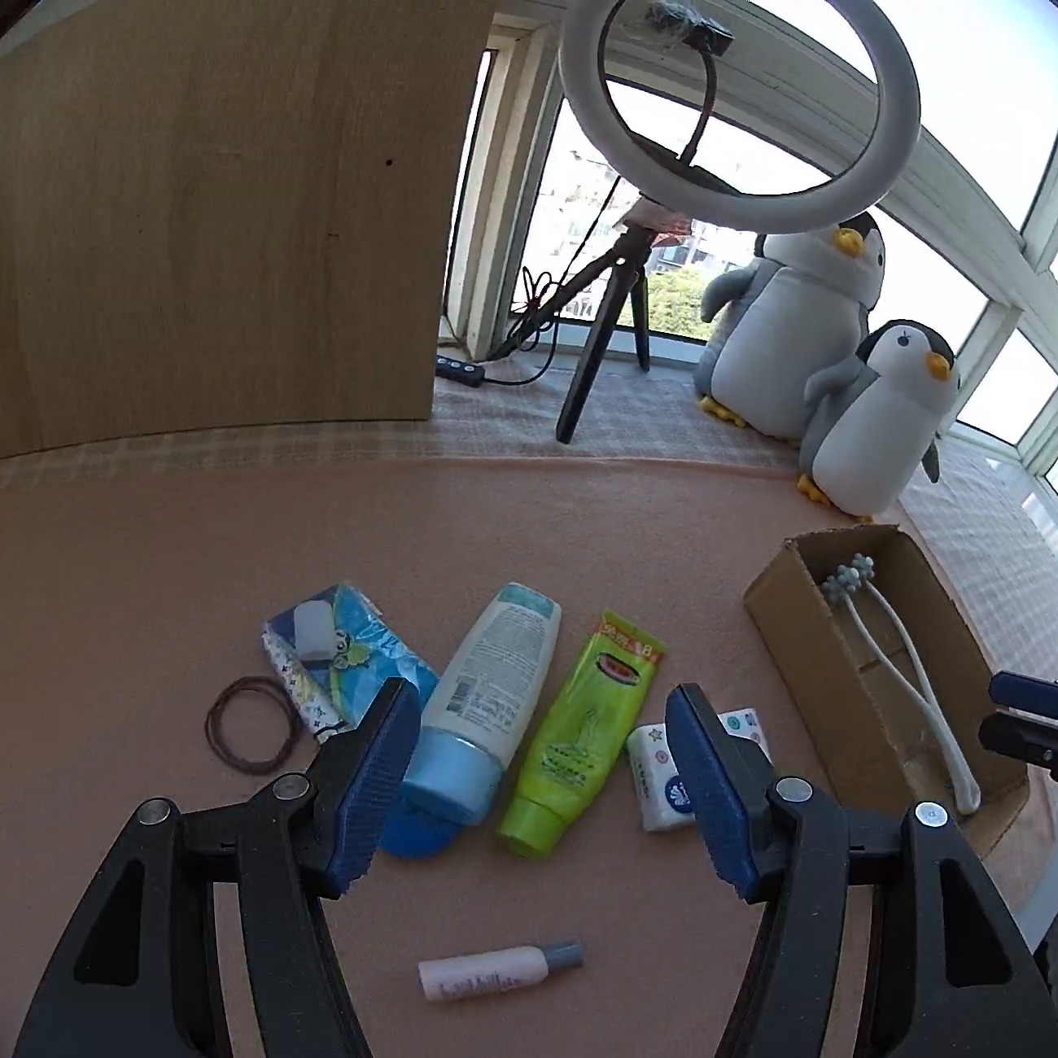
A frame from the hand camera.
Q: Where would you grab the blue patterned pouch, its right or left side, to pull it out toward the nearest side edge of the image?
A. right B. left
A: B
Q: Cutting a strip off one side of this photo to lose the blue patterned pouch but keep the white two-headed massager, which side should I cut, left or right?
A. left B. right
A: A
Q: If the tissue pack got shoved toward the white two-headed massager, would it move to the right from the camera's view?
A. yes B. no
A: A
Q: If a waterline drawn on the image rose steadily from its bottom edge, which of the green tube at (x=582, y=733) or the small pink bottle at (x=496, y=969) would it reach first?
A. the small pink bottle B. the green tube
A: A
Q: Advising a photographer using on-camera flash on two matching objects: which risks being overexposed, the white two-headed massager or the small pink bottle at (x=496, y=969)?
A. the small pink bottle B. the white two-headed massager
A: A
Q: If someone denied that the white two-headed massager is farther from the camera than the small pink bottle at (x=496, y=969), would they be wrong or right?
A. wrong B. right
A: A
